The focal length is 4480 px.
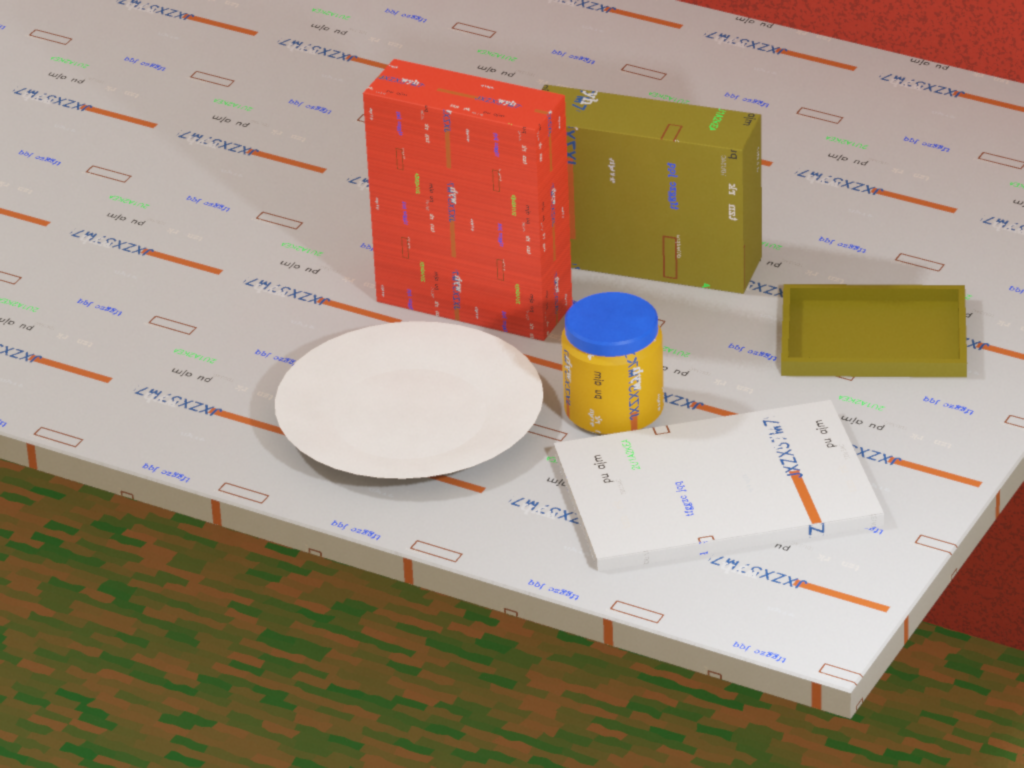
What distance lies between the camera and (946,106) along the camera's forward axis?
4189 mm

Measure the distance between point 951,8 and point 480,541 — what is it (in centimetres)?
84.5

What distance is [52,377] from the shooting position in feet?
12.747

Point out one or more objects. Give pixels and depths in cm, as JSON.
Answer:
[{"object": "tray", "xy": [874, 330], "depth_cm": 389.1}]

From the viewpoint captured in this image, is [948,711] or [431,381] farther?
[948,711]

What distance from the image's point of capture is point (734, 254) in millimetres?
3927

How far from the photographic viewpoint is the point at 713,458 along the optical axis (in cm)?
373.2

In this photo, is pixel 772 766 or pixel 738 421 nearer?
pixel 738 421

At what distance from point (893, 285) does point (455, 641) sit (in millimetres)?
897

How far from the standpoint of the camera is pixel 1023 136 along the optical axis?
4142mm

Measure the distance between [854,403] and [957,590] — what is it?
83.2 cm

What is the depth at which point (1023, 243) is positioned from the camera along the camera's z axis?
399.8cm

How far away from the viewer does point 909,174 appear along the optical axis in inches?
161.29

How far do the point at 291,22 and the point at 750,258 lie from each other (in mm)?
635

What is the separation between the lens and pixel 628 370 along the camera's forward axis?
3.741 meters

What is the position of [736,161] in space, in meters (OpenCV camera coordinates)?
(0.194, -0.192, 3.870)

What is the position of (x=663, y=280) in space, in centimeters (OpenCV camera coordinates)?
(13.4, -9.2, 396.8)
